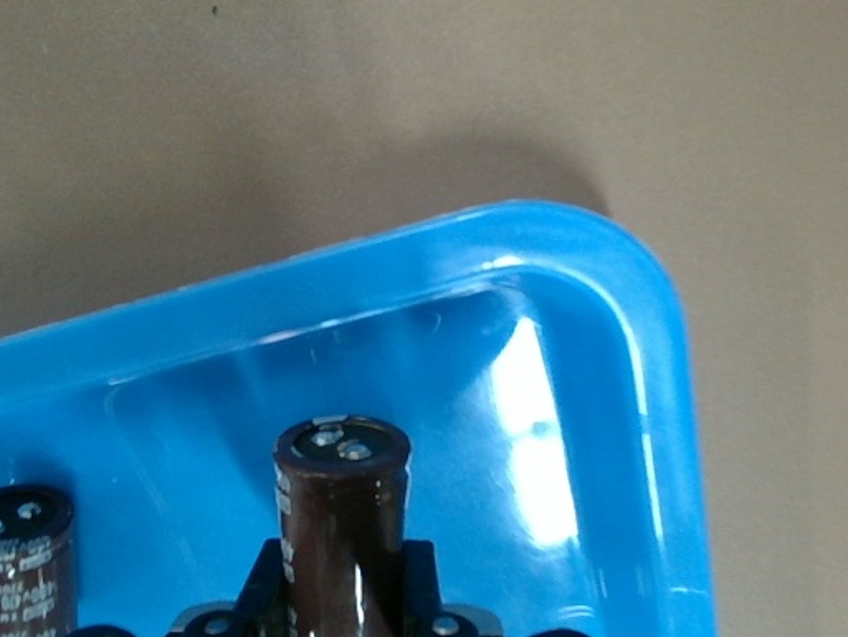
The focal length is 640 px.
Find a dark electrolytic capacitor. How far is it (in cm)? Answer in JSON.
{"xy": [339, 465], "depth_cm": 12.6}
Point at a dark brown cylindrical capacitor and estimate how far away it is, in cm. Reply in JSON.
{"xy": [9, 536], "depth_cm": 16.1}
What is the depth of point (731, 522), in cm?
18.7
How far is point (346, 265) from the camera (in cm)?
12.7
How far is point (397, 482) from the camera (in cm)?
12.9
